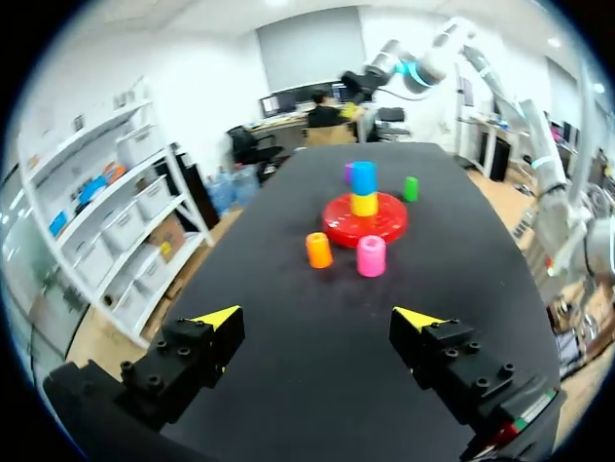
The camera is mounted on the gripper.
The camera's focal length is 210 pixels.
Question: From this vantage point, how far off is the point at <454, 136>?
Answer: 245.5 centimeters

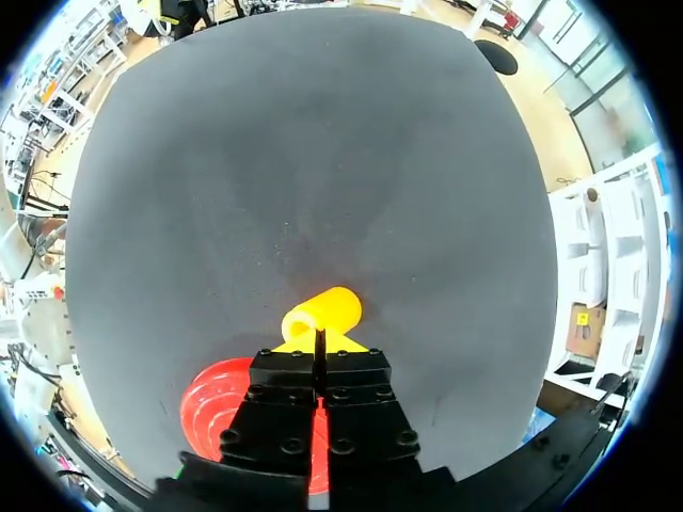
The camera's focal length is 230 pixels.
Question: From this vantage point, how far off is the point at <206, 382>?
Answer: 13.1 centimeters

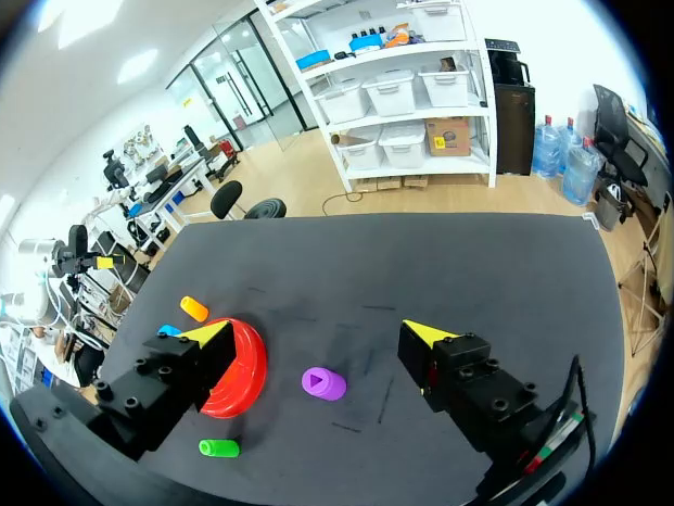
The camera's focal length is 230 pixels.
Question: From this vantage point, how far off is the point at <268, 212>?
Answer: 130.1 centimeters

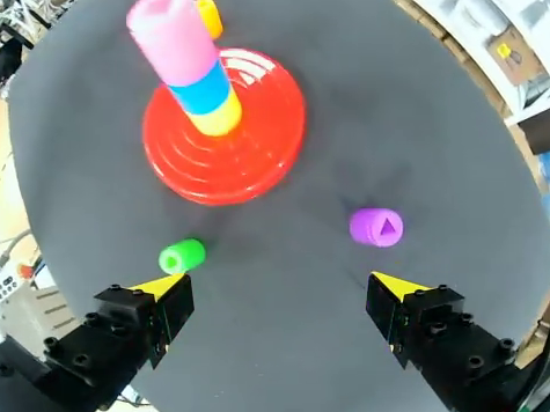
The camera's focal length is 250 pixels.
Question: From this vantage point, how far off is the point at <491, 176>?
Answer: 23.3 centimeters

